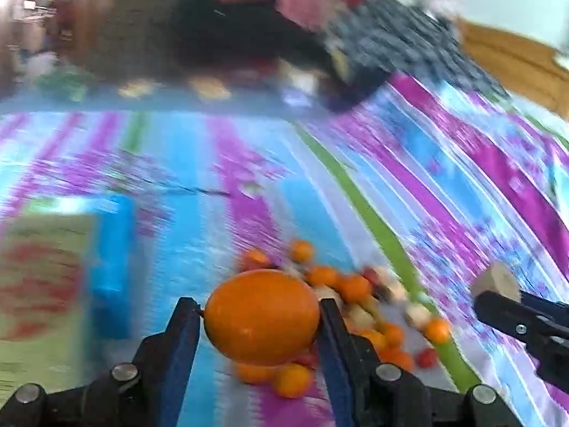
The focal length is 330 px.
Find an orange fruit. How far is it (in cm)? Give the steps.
Position in the image: (261, 316)
Endpoints: (204, 317), (318, 317)
Size in the image = 318 - 204 = 114 px
True size: about 3.8 cm
Depth = focal length * true size / size in the image = 330 * 3.8 / 114 = 11.0 cm
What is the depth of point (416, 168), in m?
0.81
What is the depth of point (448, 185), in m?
0.72
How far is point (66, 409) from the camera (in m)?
0.06
